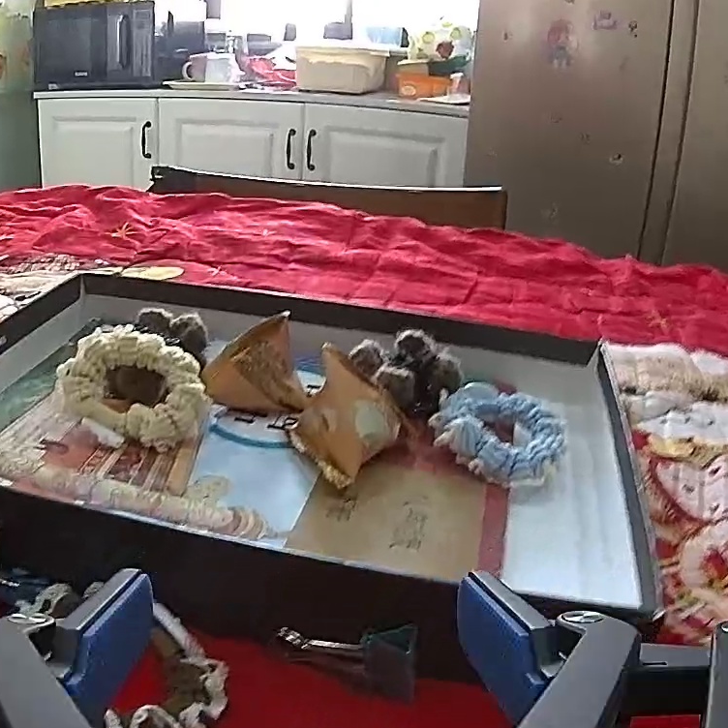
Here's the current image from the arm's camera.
**Question:** To blur out the cream scrunchie at column 164, row 424 for privacy, which half of the image can stay sharp, right or left?
**Answer:** right

**Question:** Is it wrong to say the cream scrunchie at column 164, row 424 isn't to the left of the blue scrunchie at column 502, row 464?
**Answer:** yes

**Question:** Which way should the camera pan to bring the box at column 244, row 564 to the centre of the view, right or left?
**Answer:** left

**Question:** Is there more horizontal room between the blue scrunchie at column 502, row 464 and the right edge of the photo than between it and the left edge?
**Answer:** no

